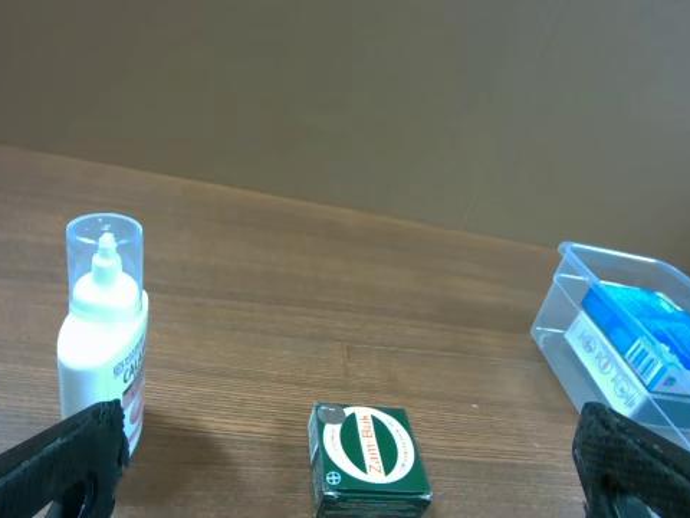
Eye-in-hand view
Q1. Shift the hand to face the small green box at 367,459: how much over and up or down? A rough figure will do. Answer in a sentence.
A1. To center the small green box at 367,459 on the tool axis, the gripper moves 1 cm to the right and 14 cm down.

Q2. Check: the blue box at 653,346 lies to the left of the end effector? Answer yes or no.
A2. No.

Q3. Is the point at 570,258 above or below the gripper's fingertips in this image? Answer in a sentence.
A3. The point at 570,258 appears above the gripper's fingertips in the image.

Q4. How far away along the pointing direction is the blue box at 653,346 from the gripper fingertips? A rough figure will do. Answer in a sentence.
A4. In the pointing direction, the distance still to close between the jaws and the blue box at 653,346 is 21 cm.

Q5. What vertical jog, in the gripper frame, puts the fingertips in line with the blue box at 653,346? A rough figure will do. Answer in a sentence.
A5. In the end effector's frame, the vertical correction needed to align with the blue box at 653,346 is 14 cm down.

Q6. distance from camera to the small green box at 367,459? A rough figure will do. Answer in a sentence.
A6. Seen from the camera, the small green box at 367,459 lies at a depth of 26 cm.

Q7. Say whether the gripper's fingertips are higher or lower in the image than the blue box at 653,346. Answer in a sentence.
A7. In the image, the gripper's fingertips appear lower than the blue box at 653,346.

